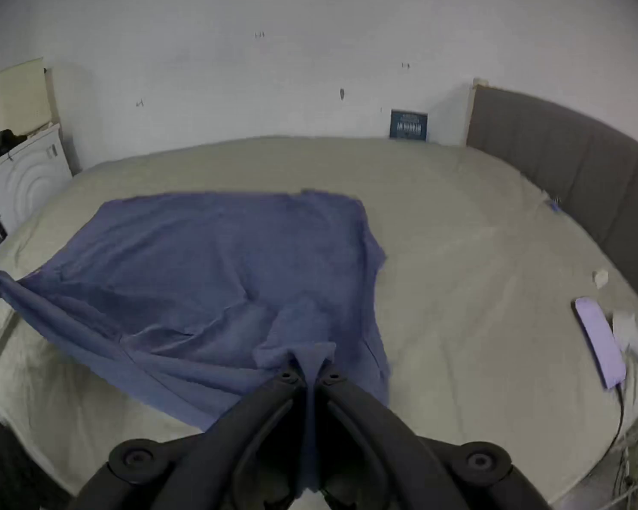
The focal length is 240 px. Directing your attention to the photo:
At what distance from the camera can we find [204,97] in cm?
86.5

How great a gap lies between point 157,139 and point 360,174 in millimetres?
1066

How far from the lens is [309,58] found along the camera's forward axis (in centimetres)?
79.0

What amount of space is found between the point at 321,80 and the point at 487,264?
951 millimetres

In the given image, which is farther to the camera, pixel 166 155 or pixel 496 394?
pixel 166 155

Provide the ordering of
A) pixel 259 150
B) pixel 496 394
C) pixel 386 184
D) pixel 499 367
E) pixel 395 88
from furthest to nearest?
pixel 395 88, pixel 259 150, pixel 386 184, pixel 499 367, pixel 496 394

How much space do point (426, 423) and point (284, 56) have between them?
3.834ft

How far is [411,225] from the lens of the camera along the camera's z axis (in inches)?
15.60

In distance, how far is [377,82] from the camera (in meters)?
0.856

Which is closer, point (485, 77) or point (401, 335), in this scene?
point (401, 335)

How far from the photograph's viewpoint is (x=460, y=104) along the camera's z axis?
88.1 cm

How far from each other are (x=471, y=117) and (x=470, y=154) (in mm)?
281

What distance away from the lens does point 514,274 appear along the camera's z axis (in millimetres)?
300

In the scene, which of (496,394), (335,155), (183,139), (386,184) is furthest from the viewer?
(183,139)

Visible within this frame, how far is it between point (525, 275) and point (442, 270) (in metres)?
0.154

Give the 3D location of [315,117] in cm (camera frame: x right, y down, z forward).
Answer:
(-1.4, -60.0, 96.0)

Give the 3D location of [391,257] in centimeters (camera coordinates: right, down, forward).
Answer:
(10.3, 0.3, 33.6)

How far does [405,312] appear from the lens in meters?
0.268

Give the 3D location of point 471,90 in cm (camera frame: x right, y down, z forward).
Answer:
(69.7, -74.5, 80.1)

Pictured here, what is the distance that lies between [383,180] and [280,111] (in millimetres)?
681

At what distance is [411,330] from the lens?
0.249 m

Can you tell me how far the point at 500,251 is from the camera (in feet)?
1.110

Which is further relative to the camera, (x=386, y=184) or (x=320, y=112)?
(x=320, y=112)
